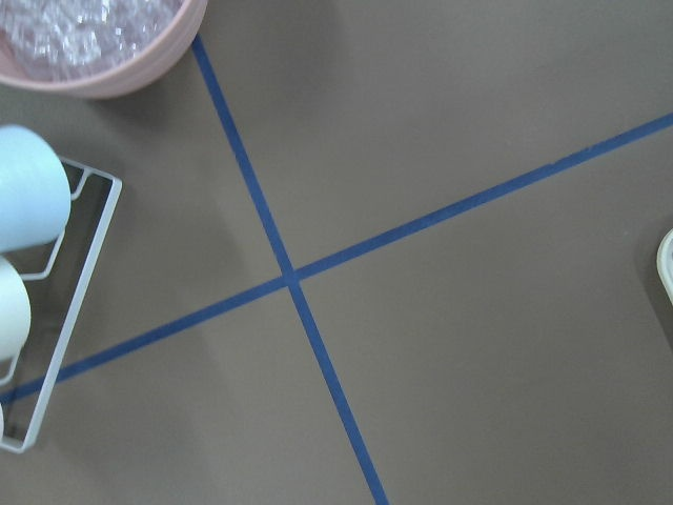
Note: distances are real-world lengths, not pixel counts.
Input: Please estimate how far the spot at pixel (270, 326) lies from the spot at pixel (317, 47). Roughly is fine. Tell me briefly.
Output: They're about 24 centimeters apart.
Input: Is the spot at pixel (25, 314) set back farther from the camera than the spot at pixel (129, 405)?
Output: no
Input: Does the gap between the lens and the spot at pixel (154, 129) exceed 20 centimeters?
Output: yes
Input: Relative to the camera, is the spot at pixel (270, 326) farther off than the spot at pixel (14, 215)?
Output: yes
